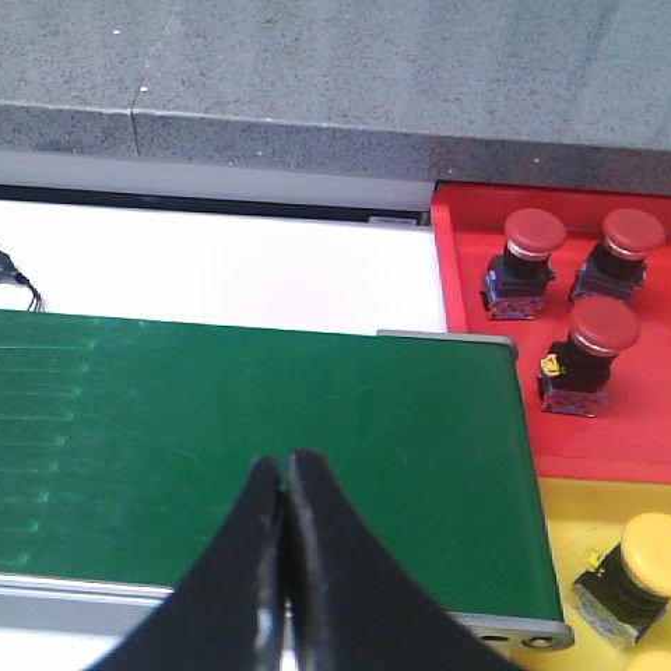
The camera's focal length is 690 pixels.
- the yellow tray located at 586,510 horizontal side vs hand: right
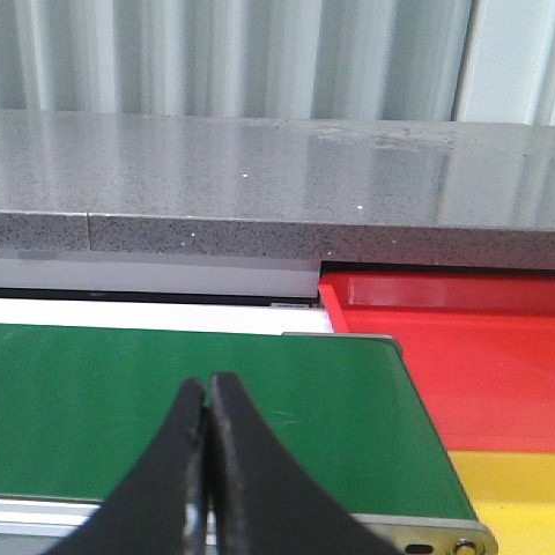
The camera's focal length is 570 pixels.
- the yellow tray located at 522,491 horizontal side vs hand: right
